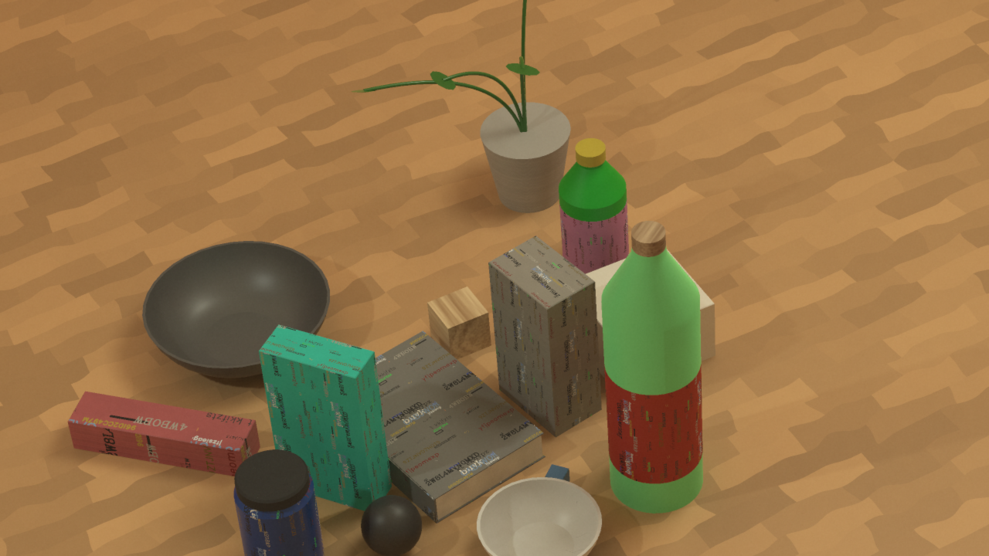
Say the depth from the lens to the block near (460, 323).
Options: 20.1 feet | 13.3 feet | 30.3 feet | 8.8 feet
8.8 feet
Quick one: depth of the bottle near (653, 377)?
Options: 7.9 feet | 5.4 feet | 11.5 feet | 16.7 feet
7.9 feet
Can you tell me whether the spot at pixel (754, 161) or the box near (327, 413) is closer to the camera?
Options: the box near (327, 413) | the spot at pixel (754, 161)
the box near (327, 413)
